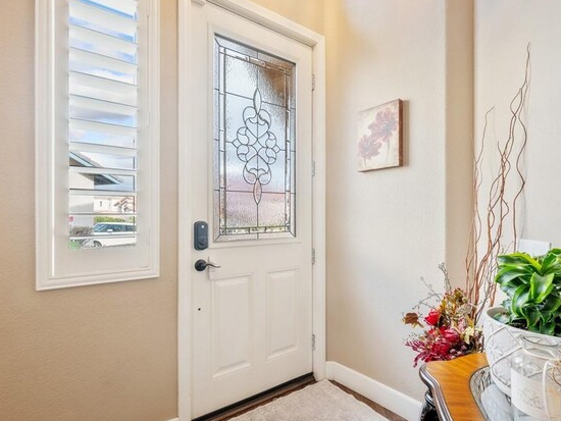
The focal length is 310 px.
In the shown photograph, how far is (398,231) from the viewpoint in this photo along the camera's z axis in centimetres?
178

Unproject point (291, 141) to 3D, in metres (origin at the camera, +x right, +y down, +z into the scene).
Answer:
(0.07, -0.46, 2.10)

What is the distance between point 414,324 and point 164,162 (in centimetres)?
138

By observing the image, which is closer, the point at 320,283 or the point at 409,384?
the point at 409,384

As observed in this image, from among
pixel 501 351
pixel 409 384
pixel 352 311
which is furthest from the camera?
pixel 352 311

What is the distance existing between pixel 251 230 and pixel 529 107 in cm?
151

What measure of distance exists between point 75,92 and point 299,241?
1.44m

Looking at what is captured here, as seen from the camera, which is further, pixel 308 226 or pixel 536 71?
pixel 308 226

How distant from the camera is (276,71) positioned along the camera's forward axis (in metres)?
2.05

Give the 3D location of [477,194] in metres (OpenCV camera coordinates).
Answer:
(1.03, -0.08, 1.61)

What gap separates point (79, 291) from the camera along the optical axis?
1.37 meters

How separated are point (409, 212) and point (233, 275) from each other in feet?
3.51

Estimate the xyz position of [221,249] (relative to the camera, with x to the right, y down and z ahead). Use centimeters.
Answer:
(-34, 22, 181)

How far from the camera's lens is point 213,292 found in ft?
5.86

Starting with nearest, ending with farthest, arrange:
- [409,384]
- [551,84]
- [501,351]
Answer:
1. [501,351]
2. [551,84]
3. [409,384]

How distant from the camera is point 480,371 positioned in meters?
0.87

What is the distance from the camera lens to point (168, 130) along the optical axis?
1.61 metres

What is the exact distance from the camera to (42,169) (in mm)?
1293

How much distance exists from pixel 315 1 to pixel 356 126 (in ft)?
3.13

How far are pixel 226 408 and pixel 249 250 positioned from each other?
36.3 inches

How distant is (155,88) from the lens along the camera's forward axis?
1560 mm

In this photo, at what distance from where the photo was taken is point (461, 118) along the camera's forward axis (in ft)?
5.34

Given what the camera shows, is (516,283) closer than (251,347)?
Yes
